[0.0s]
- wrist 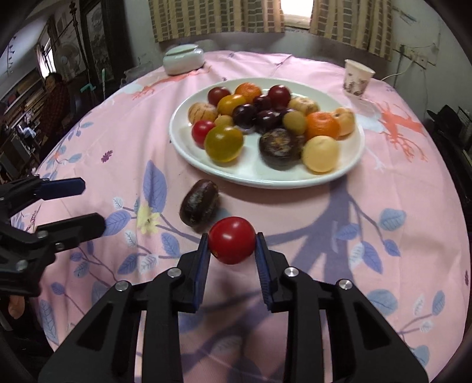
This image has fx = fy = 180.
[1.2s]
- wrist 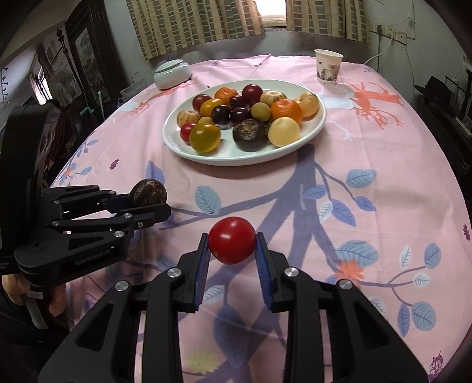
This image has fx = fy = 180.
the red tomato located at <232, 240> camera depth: 10.3 centimeters
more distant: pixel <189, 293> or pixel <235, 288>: Pixel <235, 288>
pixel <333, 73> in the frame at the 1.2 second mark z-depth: 31.4 centimeters
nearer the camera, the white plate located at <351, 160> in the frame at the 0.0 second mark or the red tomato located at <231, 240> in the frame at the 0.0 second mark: The red tomato
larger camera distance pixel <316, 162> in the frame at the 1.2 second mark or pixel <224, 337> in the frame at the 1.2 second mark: Pixel <316, 162> in the frame at the 1.2 second mark
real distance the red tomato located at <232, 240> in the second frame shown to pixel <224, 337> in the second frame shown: 8.8 centimeters
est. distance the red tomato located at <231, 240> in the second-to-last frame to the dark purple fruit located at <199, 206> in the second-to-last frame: 4.6 centimeters
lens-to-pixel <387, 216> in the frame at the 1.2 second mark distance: 13.5 centimeters
